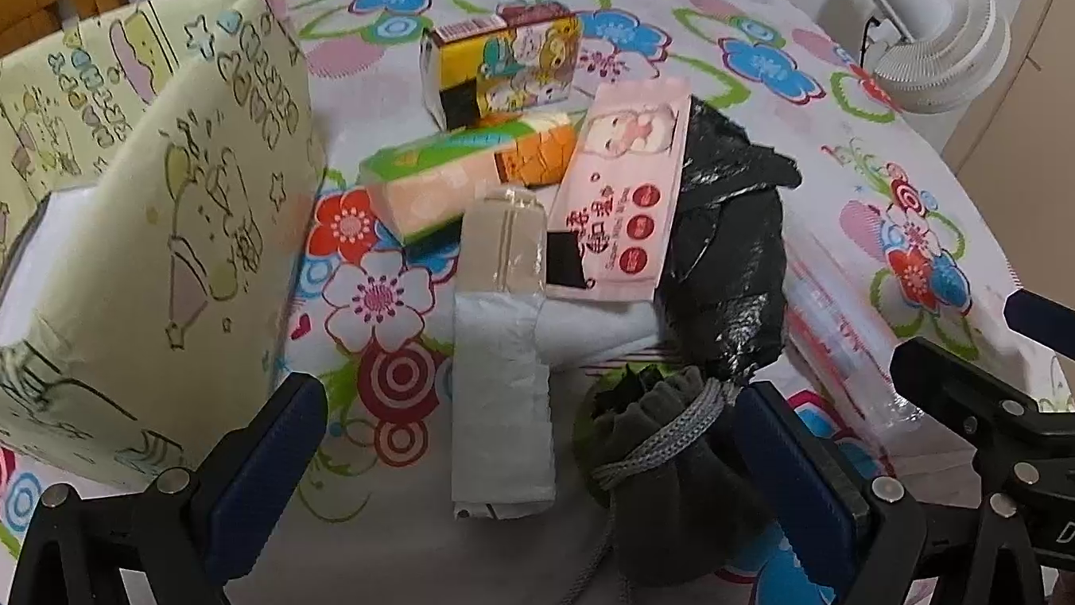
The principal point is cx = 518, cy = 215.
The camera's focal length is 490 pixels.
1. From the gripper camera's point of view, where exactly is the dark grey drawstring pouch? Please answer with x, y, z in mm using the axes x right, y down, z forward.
(35, 58, 108)
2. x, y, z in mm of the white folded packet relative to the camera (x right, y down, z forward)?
(-6, 42, 122)
